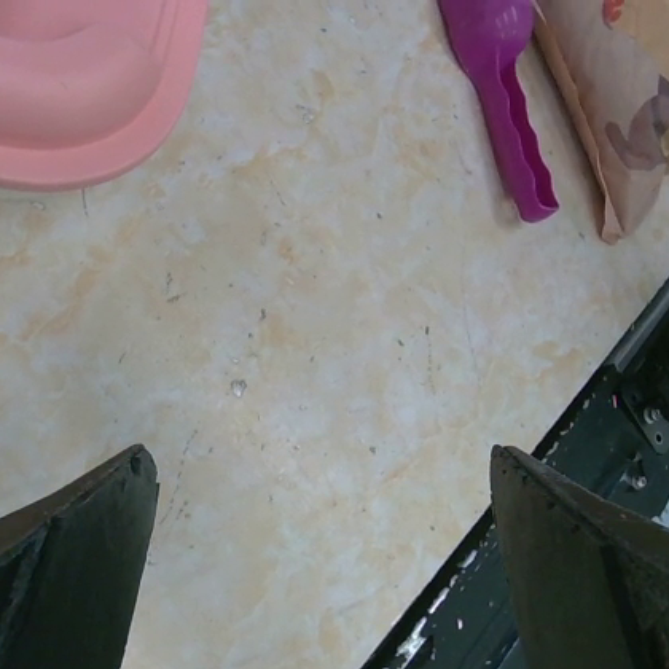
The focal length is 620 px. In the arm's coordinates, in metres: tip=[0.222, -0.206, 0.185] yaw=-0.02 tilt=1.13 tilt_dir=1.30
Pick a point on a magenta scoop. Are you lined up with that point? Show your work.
Magenta scoop: pixel (488, 31)
Spot straight below the gripper: (164, 486)
Offset right in the picture ≈ 0.198 m
Offset up in the picture ≈ 0.308 m
Picture right, in the arm's axes = (cos(yaw), sin(yaw)) = (cos(-0.02), sin(-0.02)) = (1.000, -0.020)
Picture up, in the arm's axes = (-sin(yaw), cos(yaw)) = (0.020, 1.000)
Move = offset right × picture right + offset up × picture up = 0.198 × (1.000, -0.020) + 0.308 × (0.020, 1.000) = (0.204, 0.304) m
New position = tip + move = (0.222, -0.206) + (0.204, 0.304) = (0.426, 0.098) m
Distance to move = √(0.204² + 0.304²) = 0.366 m
Lined up (within 0.02 m)? 0.366 ≥ 0.02, so no
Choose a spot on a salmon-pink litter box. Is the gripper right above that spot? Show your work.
Salmon-pink litter box: pixel (48, 96)
Spot straight below the gripper: (164, 486)
Offset right in the picture ≈ -0.067 m
Offset up in the picture ≈ 0.122 m
Picture right, in the arm's axes = (cos(yaw), sin(yaw)) = (cos(-0.02), sin(-0.02)) = (1.000, -0.020)
Picture up, in the arm's axes = (-sin(yaw), cos(yaw)) = (0.020, 1.000)
Move = offset right × picture right + offset up × picture up = -0.067 × (1.000, -0.020) + 0.122 × (0.020, 1.000) = (-0.065, 0.123) m
New position = tip + move = (0.222, -0.206) + (-0.065, 0.123) = (0.157, -0.083) m
Distance to move = √((-0.065)² + 0.123²) = 0.139 m
Lined up (within 0.02 m)? 0.139 ≥ 0.02, so no
